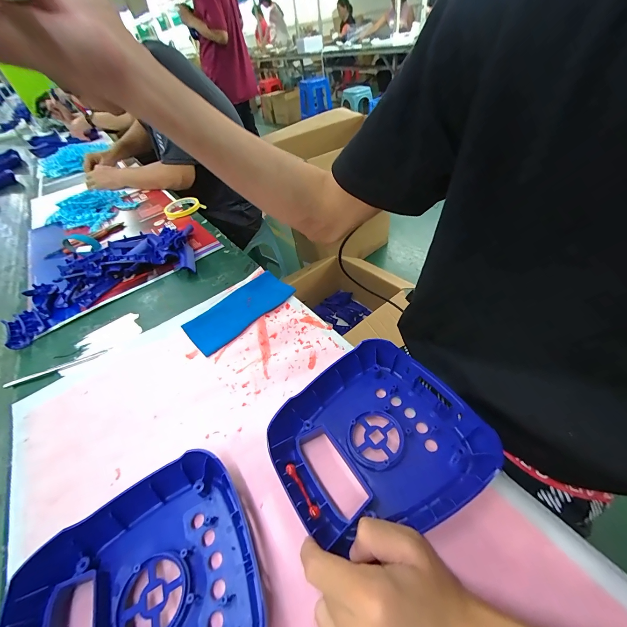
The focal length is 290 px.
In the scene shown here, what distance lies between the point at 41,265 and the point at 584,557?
1.015 meters

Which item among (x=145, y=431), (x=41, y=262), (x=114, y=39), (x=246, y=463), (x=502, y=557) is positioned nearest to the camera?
(x=114, y=39)

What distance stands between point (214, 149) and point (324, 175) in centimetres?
13.2

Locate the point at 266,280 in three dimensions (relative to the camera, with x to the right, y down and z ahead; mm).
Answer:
(-83, -57, 496)

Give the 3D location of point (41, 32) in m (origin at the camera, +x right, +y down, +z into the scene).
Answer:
(-0.158, -0.163, 0.166)

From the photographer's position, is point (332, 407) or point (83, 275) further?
point (83, 275)

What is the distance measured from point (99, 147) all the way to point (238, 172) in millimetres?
1594

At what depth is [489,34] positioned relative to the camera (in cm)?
16.9

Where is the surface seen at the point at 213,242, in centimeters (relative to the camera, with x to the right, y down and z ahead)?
(-22.3, -15.8, 63.3)

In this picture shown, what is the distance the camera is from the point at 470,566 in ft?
0.702

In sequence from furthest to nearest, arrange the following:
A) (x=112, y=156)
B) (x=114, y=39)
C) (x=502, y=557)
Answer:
1. (x=112, y=156)
2. (x=502, y=557)
3. (x=114, y=39)

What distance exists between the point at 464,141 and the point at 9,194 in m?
1.748

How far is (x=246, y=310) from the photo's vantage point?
0.446 metres

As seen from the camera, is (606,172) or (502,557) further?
(502,557)

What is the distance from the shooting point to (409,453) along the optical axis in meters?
0.274

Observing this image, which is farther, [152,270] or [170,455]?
[152,270]

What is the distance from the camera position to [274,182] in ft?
0.988

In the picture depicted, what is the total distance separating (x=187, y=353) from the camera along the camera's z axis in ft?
1.363

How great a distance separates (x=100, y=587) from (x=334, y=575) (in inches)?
8.45

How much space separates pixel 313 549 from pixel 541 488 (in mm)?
296

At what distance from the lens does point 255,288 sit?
19.13 inches

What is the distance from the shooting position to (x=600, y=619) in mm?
188

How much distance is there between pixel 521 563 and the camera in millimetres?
213
